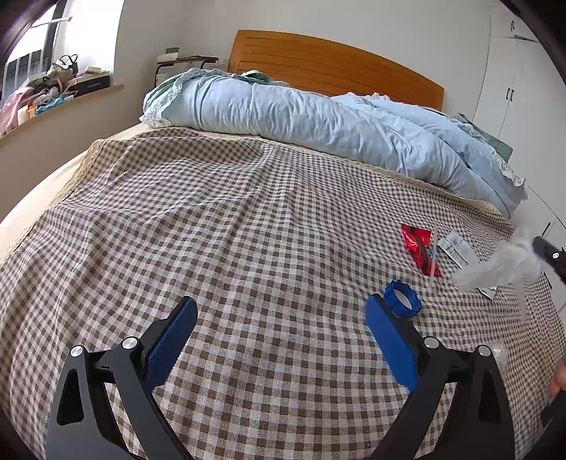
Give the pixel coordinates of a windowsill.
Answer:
[60, 106]

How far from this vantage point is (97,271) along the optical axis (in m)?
0.173

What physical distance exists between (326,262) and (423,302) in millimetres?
156

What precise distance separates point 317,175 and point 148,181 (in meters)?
0.332

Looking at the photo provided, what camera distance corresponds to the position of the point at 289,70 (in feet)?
4.156

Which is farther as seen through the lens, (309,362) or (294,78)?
(294,78)

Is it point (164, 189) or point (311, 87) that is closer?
point (164, 189)

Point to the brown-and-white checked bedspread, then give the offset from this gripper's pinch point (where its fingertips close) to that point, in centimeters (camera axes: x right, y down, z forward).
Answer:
(229,229), offset (-5.8, -4.4, 11.7)

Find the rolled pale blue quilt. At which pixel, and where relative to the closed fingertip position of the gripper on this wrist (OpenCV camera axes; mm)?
(300, 120), offset (55, -348, 388)

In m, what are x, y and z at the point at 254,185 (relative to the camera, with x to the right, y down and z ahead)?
(-0.042, -0.086, 0.348)

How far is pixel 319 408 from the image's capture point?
0.399 feet

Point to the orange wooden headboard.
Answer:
(329, 67)

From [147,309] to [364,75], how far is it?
6.023 ft

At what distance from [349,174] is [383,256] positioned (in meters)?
0.271

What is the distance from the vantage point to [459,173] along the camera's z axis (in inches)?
17.70

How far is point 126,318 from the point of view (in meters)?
0.149

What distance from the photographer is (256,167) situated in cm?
39.9

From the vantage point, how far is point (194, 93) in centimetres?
52.2

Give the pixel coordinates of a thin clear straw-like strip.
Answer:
[433, 260]

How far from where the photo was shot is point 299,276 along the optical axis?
0.698 feet

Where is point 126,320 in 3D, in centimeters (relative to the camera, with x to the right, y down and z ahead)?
(-13.7, 7.3, 14.8)

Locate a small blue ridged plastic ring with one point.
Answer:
[403, 299]

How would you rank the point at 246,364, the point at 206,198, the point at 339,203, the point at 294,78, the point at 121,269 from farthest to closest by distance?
1. the point at 294,78
2. the point at 339,203
3. the point at 206,198
4. the point at 121,269
5. the point at 246,364
